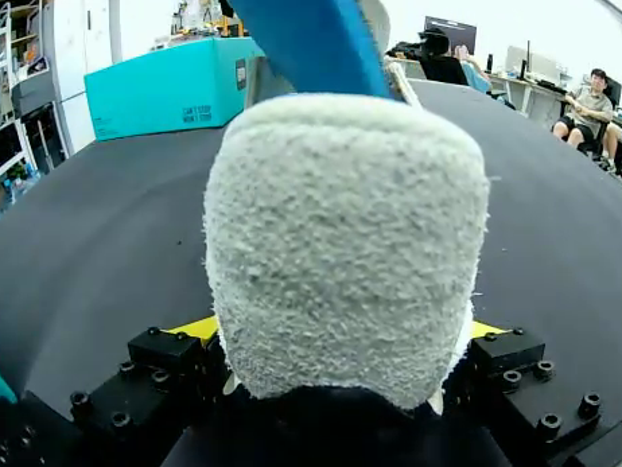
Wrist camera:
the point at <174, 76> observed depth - 348 millimetres
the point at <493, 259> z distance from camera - 165 millimetres
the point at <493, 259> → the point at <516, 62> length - 3546 millimetres
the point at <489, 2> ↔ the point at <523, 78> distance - 995 millimetres
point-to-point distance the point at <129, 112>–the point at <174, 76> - 118 millimetres
